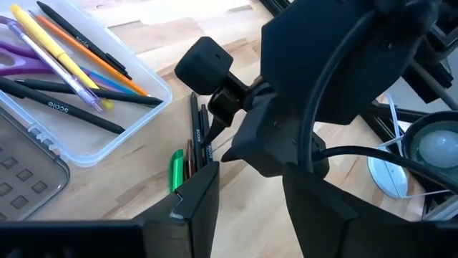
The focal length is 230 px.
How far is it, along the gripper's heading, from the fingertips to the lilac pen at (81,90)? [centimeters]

14.4 centimeters.

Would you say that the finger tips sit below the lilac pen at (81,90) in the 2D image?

Yes.

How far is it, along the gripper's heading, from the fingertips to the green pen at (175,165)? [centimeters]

14.7 centimeters.

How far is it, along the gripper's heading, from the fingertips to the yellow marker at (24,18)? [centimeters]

17.0 centimeters.

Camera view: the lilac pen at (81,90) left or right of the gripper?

Left.

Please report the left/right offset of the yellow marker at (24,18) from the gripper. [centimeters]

Left: 22.8 centimeters.

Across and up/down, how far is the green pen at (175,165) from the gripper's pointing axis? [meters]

Left: 0.076 meters / down: 0.075 meters.

